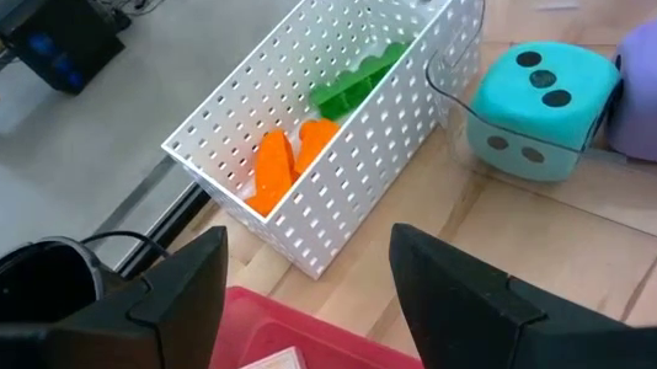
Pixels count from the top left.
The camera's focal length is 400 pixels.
* **the teal die at pixel [549, 81] sideways distance from gripper (cm; count left as positive):** -19.0
* **gripper line to the white basket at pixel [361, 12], vertical (wrist cam) (cm; use signs: + is down):** -7.1
* **jaw tip to the purple die at pixel [636, 117] distance (cm):** 30.3
* **distance camera to the teal die at pixel [549, 81] (cm):** 28.9
* **L/R of the white basket w.r.t. gripper:** right
* **the white basket camera range (cm):** 46.2
